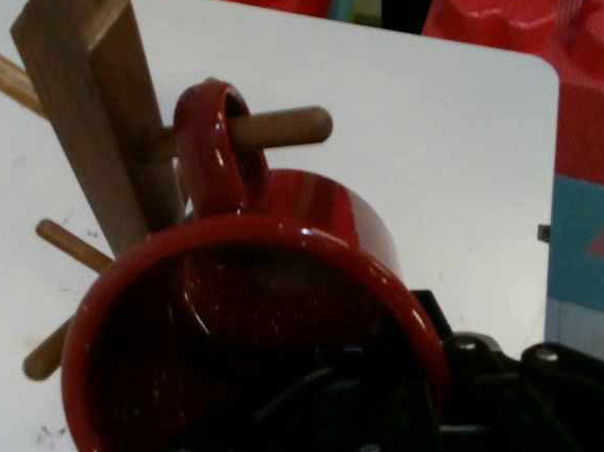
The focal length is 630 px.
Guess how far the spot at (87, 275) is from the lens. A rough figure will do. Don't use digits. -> Forty-seven centimetres
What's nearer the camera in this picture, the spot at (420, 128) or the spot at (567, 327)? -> The spot at (420, 128)
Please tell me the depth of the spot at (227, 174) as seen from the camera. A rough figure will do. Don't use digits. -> Fourteen centimetres
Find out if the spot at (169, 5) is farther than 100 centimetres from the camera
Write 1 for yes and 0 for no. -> 0
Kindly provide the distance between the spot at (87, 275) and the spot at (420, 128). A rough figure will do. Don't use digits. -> Thirty centimetres
